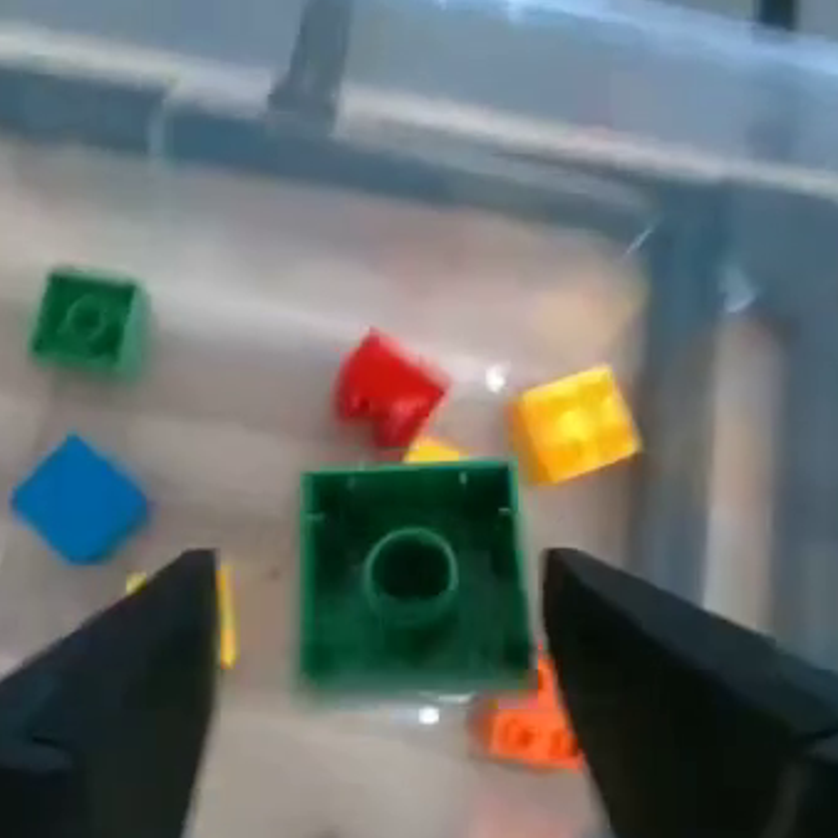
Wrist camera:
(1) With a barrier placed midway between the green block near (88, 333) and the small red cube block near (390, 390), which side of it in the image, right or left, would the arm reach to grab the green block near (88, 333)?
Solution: left
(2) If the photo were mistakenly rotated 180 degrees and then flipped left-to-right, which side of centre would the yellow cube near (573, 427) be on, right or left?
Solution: right
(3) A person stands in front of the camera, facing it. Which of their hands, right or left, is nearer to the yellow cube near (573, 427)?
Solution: left
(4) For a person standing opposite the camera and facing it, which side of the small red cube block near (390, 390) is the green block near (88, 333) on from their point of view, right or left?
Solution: right
